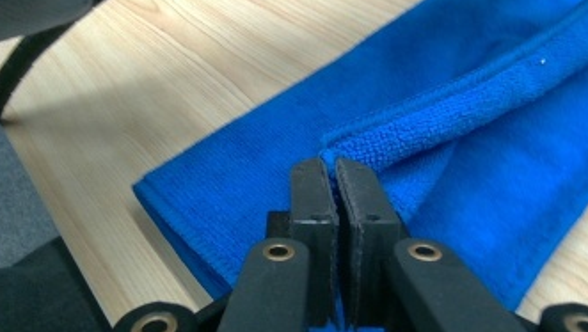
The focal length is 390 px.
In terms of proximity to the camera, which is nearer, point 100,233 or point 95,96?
point 100,233

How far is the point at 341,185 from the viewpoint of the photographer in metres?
0.094

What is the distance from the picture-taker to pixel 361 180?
0.095 metres

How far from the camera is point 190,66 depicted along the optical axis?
24.6 cm

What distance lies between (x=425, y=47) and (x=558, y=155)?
0.091 meters

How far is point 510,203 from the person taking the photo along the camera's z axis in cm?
16.5

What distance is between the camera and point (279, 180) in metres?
0.177

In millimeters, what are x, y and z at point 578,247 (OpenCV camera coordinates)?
(114, 33, 154)

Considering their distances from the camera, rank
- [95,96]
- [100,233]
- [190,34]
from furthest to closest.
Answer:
[190,34]
[95,96]
[100,233]

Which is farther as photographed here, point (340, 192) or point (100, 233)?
point (100, 233)

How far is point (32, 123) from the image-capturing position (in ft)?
0.734

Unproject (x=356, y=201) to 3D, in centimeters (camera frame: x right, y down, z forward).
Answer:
(1.4, 0.8, 8.4)

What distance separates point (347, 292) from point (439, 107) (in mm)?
112

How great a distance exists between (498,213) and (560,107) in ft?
0.249

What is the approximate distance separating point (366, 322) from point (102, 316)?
0.539 feet

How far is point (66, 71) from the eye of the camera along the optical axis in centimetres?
25.2

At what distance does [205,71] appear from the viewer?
241 mm

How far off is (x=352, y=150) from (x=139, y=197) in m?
0.096

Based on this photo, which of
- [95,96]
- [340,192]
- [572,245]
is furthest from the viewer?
[95,96]

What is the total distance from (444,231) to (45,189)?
0.191m

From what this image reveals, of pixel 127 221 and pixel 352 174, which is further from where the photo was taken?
pixel 127 221

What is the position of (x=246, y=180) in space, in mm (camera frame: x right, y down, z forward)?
(-22, 6, 176)

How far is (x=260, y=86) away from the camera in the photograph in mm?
229
